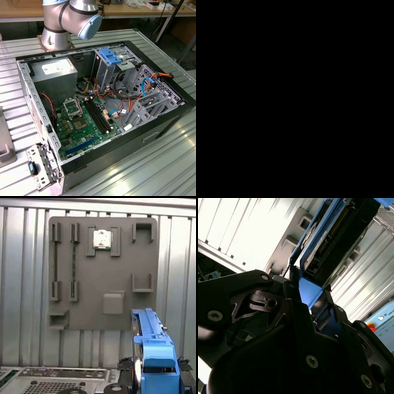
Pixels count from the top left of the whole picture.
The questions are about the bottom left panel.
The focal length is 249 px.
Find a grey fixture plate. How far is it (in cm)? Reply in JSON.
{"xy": [103, 272], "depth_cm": 47.5}
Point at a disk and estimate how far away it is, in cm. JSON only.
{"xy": [148, 331], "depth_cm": 17.2}
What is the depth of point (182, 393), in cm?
12.5
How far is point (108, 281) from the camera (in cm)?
47.6
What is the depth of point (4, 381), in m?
0.414
